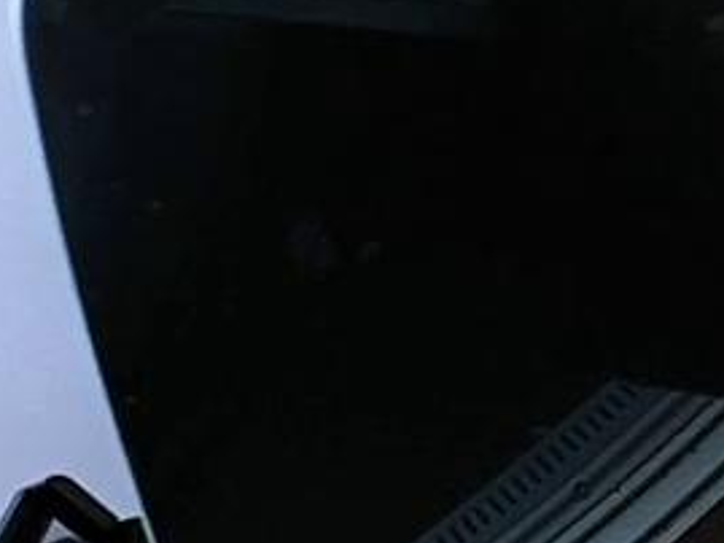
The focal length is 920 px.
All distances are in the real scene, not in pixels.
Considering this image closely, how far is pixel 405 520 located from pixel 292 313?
0.091 feet

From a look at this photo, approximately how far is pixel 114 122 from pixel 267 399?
27 millimetres

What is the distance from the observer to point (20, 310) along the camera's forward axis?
590 mm

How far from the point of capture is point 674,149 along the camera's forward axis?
56 mm

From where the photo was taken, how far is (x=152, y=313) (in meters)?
0.069

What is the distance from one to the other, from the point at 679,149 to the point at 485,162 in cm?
1.3

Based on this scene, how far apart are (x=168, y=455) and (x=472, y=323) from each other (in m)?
0.030

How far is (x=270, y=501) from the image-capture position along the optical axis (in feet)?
0.274

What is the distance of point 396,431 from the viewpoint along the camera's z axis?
77mm

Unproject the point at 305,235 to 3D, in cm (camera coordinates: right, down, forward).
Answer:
(-0.4, -0.3, 6.4)

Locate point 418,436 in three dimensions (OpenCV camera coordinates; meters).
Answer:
(0.005, 0.014, 0.077)

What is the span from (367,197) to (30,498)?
0.472 ft

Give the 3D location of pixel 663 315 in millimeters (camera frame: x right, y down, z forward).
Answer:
(22, 3, 65)

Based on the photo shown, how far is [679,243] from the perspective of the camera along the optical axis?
61mm

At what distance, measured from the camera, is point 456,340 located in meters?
0.070

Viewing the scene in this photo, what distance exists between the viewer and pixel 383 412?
0.248 feet

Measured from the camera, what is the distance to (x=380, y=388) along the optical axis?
7.4 centimetres

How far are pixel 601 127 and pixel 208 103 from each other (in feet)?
0.082
